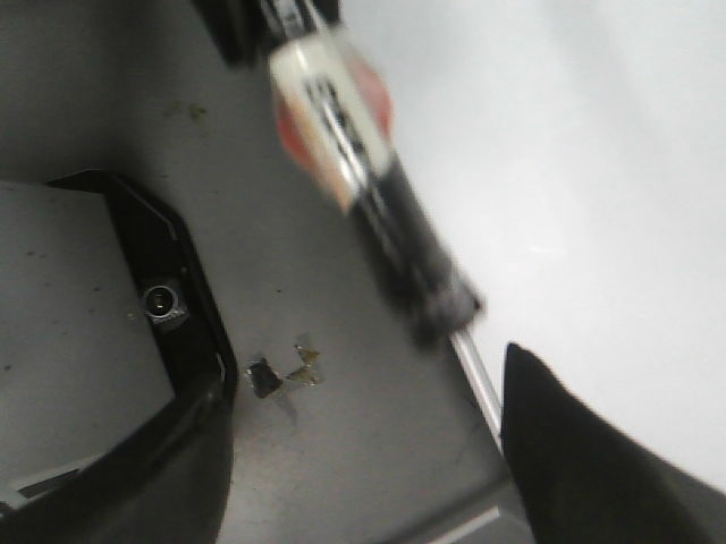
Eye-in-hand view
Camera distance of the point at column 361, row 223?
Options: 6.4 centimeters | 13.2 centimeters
13.2 centimeters
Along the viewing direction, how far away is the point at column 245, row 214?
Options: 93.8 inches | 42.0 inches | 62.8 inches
42.0 inches
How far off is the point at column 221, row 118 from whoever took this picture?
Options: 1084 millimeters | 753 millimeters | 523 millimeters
1084 millimeters
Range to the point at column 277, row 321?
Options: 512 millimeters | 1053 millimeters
1053 millimeters
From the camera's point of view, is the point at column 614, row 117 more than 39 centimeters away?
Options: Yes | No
No
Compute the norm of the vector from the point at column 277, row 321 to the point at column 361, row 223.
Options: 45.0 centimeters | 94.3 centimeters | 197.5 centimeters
94.3 centimeters
